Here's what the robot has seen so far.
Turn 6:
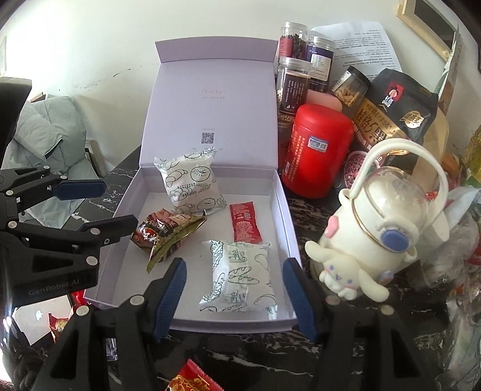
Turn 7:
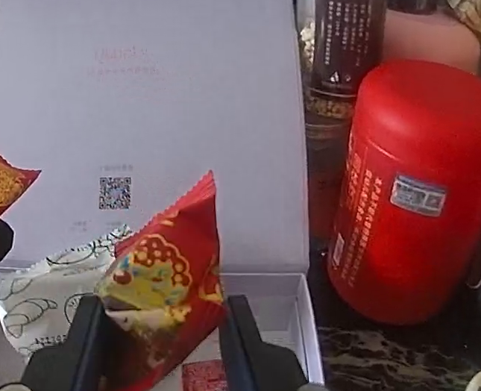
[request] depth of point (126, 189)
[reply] 26.0 cm.
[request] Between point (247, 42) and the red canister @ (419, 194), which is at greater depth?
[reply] Point (247, 42).
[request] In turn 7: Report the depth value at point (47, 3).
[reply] 28.2 cm.
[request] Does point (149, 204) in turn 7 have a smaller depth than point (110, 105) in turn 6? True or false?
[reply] True.
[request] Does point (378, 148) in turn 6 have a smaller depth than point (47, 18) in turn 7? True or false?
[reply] True.
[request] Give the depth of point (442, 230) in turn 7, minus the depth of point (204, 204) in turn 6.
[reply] -4.0 cm.
